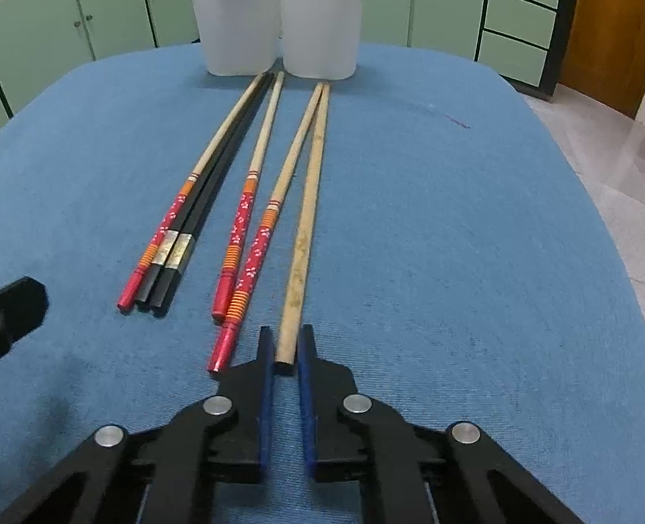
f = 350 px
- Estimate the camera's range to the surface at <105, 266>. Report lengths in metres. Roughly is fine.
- approximately 0.15 metres
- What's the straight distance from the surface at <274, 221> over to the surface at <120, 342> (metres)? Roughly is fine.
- approximately 0.09 metres
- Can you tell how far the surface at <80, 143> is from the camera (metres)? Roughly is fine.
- approximately 0.22 metres
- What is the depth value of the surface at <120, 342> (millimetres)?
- approximately 123 millimetres
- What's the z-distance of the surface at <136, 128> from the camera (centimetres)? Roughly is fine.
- approximately 23 centimetres
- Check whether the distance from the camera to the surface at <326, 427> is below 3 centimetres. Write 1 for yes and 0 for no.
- 0
